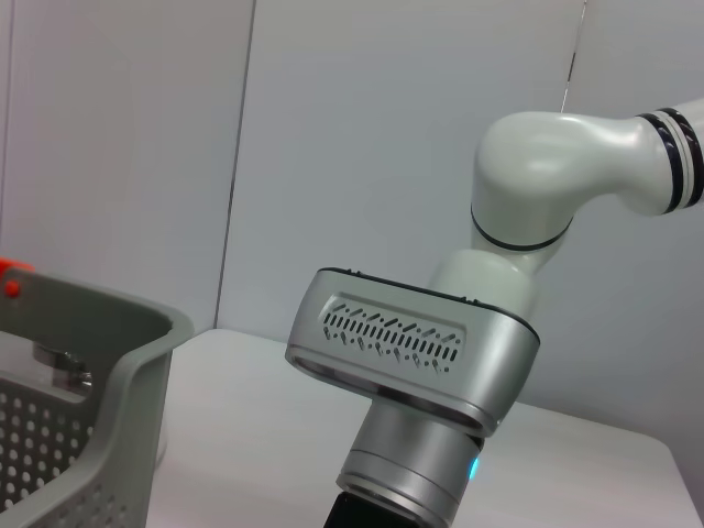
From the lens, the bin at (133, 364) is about 257 mm away.
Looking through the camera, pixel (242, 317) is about 908 mm away.
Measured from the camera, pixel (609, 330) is 806 mm away.
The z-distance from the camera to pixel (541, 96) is 782 mm.
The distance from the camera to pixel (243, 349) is 853 mm.
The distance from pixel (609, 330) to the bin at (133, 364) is 679 mm.
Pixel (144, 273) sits 721 mm from the camera.
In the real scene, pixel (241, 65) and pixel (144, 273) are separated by 297 mm, point to point.
